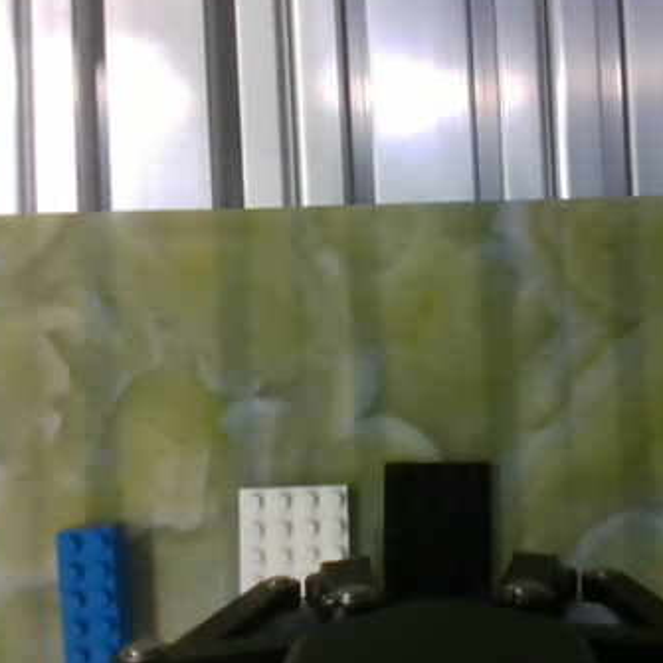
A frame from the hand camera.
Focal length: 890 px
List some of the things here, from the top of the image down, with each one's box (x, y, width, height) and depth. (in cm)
black toy brick: [384, 463, 111, 139], 26.6 cm
white toy brick: [239, 485, 111, 107], 26.3 cm

